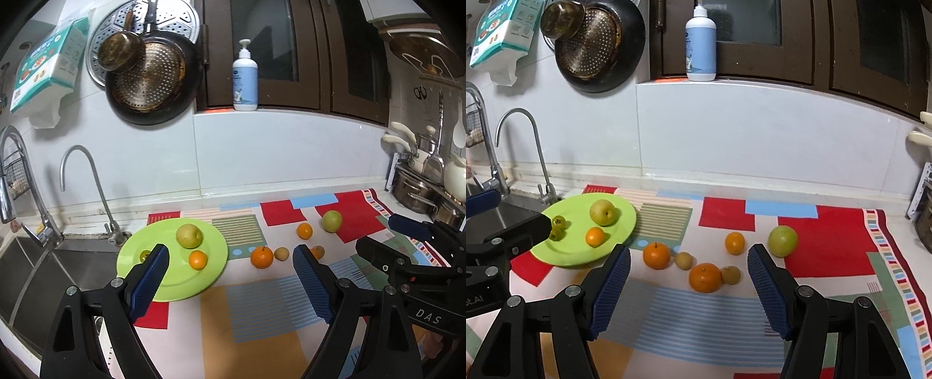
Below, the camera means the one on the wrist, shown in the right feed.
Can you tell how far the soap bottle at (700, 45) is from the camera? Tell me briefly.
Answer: From the viewpoint of this photo, the soap bottle at (700, 45) is 0.349 meters away.
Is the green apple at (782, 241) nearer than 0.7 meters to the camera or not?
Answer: yes
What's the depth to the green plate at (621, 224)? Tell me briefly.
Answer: The camera is separated from the green plate at (621, 224) by 0.374 meters.
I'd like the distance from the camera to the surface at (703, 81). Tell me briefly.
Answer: From the lens, the surface at (703, 81) is about 0.390 meters away.
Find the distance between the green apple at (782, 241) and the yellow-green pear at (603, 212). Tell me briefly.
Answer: The distance from the green apple at (782, 241) to the yellow-green pear at (603, 212) is 0.302 meters.
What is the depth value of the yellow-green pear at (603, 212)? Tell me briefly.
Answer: The range from the camera to the yellow-green pear at (603, 212) is 0.361 meters.
